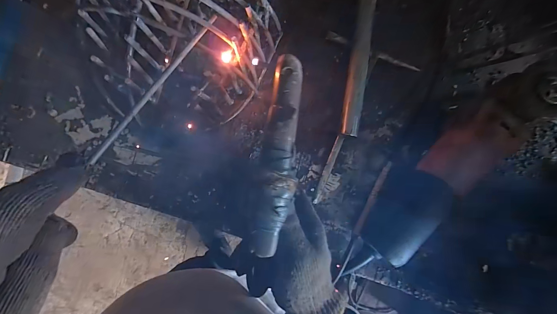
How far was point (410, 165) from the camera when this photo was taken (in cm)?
33.8

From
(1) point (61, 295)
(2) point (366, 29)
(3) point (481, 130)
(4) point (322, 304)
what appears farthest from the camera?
(1) point (61, 295)

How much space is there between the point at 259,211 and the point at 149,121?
214mm

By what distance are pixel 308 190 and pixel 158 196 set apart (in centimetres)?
19.0

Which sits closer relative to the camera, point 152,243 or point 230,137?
point 230,137

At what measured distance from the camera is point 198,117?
33.9 centimetres

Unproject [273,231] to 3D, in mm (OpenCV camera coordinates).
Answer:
(-4, 60, 214)

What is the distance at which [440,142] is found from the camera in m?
0.31

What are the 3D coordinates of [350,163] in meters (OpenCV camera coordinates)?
(0.096, 0.009, 0.352)

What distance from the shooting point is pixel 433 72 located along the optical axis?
13.87 inches

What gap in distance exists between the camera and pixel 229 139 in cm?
34.5

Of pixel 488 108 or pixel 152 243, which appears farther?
pixel 152 243

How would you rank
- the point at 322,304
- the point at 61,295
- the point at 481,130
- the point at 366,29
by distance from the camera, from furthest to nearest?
the point at 61,295 > the point at 366,29 > the point at 481,130 > the point at 322,304

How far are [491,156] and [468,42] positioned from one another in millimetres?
174

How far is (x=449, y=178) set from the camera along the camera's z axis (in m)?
0.28

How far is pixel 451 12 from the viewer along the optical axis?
36.1cm

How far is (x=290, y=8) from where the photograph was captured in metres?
0.36

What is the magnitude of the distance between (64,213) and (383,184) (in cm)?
134.6

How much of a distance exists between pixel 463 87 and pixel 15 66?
58.1 cm

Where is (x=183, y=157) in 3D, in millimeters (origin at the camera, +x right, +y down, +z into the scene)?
(-121, 0, 336)

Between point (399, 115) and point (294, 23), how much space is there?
19.0cm

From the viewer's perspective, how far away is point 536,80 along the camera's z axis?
263mm
